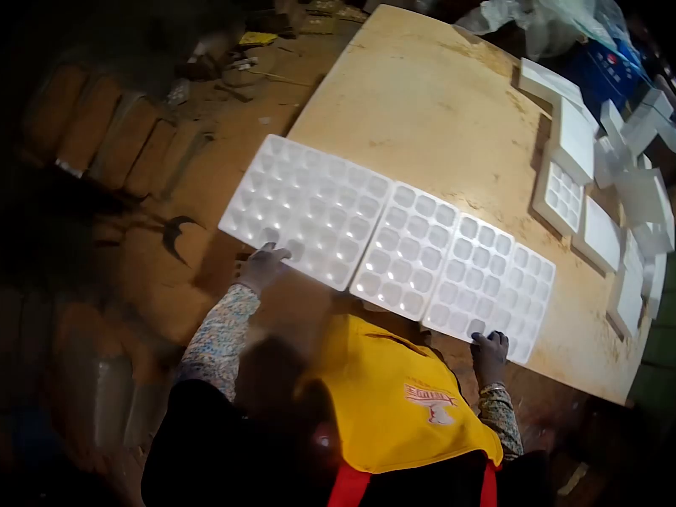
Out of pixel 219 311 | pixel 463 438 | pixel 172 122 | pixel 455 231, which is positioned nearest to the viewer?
pixel 463 438

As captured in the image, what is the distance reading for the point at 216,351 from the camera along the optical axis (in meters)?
0.362

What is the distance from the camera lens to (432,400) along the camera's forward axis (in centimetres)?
27.7

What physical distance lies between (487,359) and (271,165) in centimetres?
72.7

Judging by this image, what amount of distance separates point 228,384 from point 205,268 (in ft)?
4.150

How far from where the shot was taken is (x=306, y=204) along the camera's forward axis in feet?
2.154

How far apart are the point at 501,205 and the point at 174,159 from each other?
68.93 inches

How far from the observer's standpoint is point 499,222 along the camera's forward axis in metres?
0.648

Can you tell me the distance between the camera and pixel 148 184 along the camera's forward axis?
1.304m

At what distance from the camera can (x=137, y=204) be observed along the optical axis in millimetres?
1322

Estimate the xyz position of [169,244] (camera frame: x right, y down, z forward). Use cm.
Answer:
(-103.6, -4.8, 136.3)

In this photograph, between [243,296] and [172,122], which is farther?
[172,122]

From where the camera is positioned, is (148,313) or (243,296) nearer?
(243,296)

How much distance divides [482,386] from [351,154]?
2.264 ft

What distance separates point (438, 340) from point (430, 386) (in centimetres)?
104.9

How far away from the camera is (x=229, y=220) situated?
0.647 m

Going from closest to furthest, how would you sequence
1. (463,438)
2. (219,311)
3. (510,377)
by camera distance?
(463,438), (219,311), (510,377)

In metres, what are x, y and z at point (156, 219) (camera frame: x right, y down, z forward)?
(-1.144, -0.210, 1.345)

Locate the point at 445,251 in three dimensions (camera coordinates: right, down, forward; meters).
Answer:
(0.259, -0.003, 0.588)

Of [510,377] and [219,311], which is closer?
[219,311]

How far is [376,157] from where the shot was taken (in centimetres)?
71.0

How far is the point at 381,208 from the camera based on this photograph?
61.5cm

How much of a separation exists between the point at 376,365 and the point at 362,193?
40.3 centimetres
